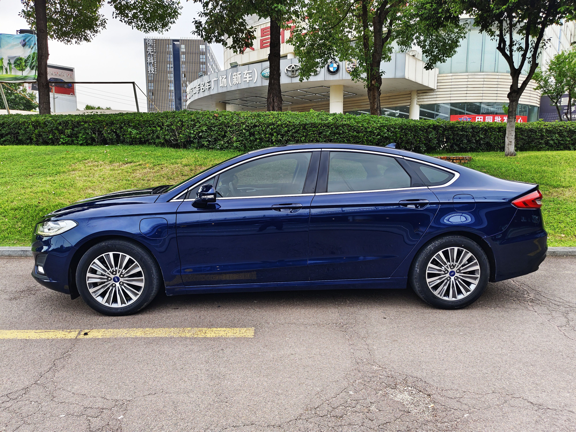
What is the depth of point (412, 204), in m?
3.308
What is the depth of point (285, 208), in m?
3.260
